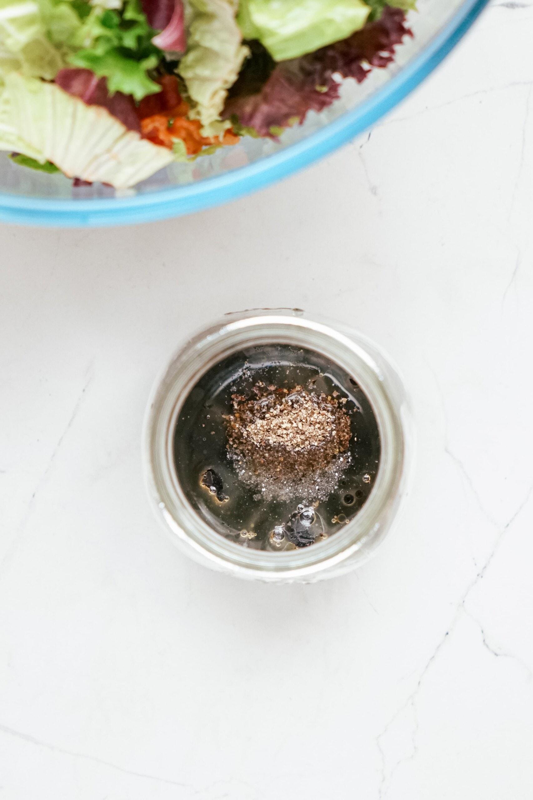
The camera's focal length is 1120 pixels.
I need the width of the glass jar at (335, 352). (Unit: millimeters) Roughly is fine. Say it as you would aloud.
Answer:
Eighty-one millimetres
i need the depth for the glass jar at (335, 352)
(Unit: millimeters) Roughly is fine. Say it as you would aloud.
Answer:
Three hundred forty-two millimetres
